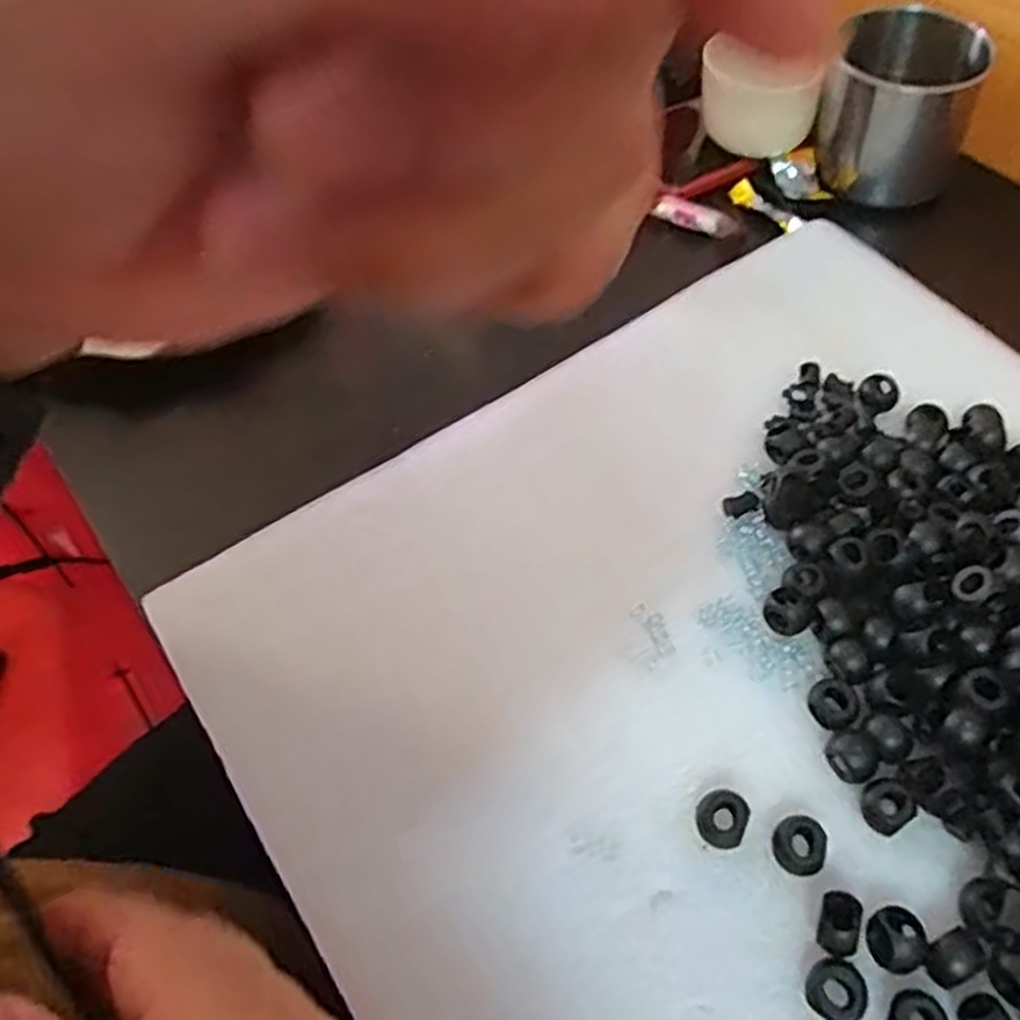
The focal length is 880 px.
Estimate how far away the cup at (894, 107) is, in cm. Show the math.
Edges: (933, 8), (857, 206)
True size ≈ 11.7 cm
Size in the image = sqrt((933 - 857)^2 + (206 - 8)^2) = 212 px
Depth = focal length * true size / size in the image = 880 * 11.7 / 212 = 48.6 cm
